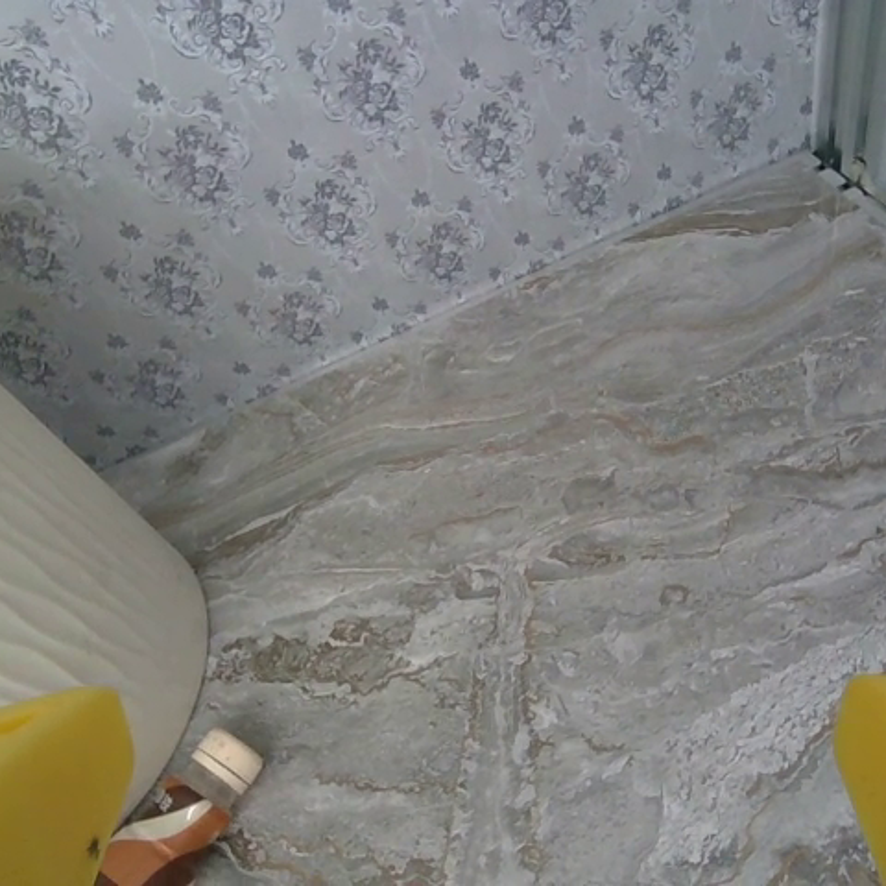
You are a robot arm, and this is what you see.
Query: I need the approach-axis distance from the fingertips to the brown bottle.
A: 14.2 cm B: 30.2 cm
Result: A
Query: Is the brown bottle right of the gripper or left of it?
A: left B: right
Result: A
